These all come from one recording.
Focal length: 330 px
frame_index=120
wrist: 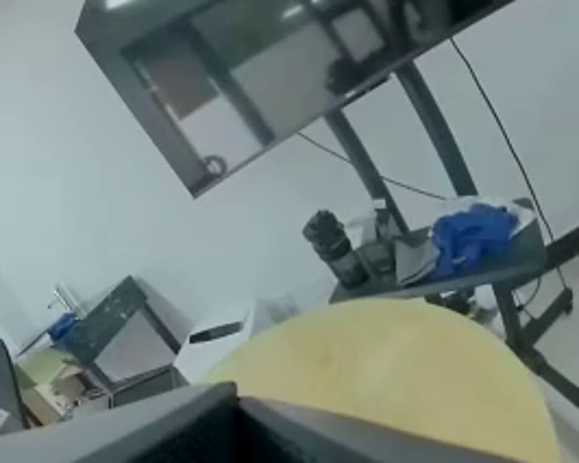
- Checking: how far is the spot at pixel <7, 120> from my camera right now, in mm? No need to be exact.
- about 1131 mm
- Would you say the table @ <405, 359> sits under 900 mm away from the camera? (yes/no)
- yes
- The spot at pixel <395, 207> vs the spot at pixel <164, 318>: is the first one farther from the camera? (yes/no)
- no
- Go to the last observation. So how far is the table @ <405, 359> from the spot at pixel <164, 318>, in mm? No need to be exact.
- about 1299 mm
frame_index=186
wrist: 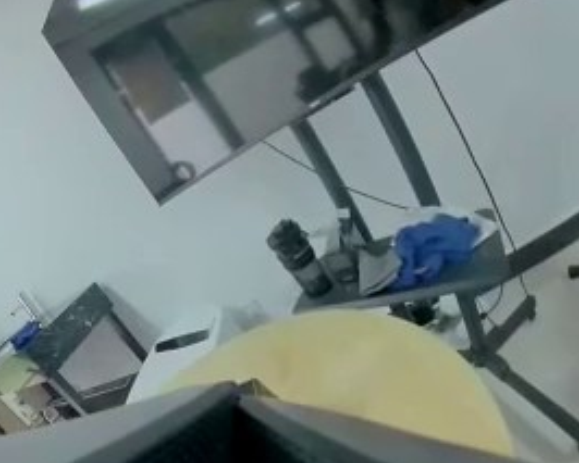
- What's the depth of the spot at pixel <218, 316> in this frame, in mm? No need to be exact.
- about 1157 mm
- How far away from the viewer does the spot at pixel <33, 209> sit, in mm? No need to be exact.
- about 1151 mm
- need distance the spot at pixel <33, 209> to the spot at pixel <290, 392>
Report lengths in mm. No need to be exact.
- about 1371 mm
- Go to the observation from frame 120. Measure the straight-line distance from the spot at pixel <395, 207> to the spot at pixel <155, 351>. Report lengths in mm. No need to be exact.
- about 1291 mm
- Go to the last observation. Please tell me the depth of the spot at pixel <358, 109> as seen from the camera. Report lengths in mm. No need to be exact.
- about 1024 mm
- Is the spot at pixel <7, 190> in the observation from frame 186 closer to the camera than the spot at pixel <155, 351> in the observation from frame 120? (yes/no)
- yes
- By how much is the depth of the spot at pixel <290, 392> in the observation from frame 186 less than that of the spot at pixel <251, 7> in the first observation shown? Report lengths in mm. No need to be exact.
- 161 mm
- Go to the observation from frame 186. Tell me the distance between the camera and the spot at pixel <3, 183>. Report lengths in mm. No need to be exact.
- about 1111 mm
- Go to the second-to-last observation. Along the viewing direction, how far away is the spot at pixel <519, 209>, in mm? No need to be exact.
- about 593 mm
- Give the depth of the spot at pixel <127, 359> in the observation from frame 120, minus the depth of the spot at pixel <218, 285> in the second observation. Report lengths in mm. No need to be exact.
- 252 mm
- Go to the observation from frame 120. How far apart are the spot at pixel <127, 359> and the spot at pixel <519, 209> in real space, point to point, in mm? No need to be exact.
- about 1730 mm
